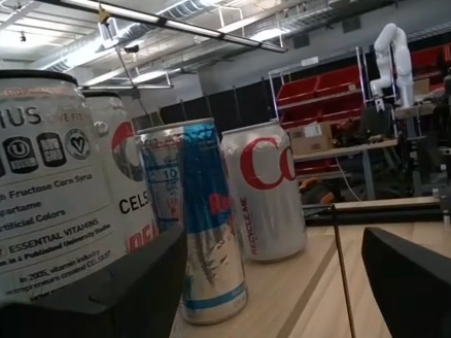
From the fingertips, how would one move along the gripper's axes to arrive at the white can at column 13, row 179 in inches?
3.9 left, 0.6 up, 0.8 forward
